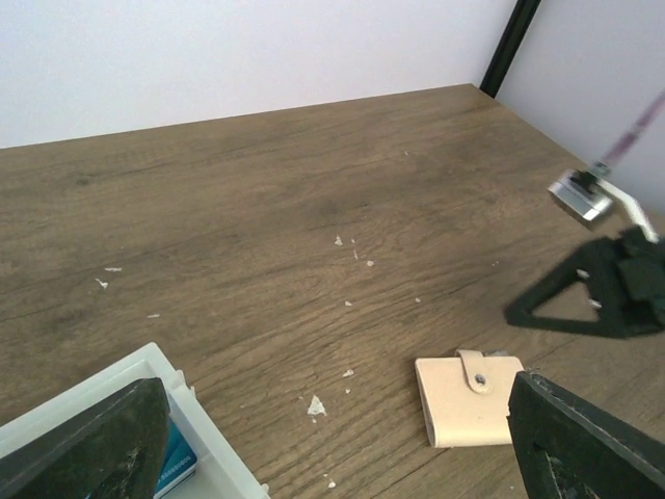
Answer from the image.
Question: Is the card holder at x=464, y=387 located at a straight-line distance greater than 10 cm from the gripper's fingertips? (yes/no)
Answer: yes

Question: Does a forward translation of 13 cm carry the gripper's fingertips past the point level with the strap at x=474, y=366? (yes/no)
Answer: no

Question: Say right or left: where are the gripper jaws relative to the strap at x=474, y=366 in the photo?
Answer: left

